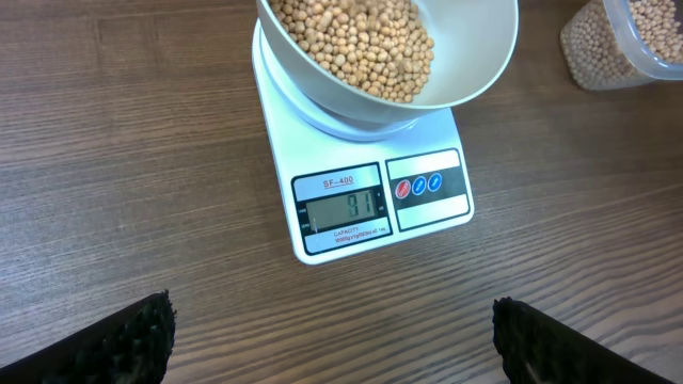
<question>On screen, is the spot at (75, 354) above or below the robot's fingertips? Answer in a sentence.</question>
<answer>In the image, the spot at (75, 354) is below the robot's fingertips.</answer>
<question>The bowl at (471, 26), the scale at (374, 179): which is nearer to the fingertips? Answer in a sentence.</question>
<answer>The fingertips lie closer to one of the bowl and the scale: the scale.</answer>
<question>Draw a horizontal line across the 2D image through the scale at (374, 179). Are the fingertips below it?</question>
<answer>Yes.</answer>
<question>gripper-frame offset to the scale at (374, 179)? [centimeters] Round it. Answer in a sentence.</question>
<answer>You'd move 2 centimetres to the right, 3 centimetres down and 16 centimetres forward.</answer>
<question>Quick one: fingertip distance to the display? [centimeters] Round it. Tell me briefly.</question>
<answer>Measured from the fingertips, the display is 15 centimetres away.</answer>
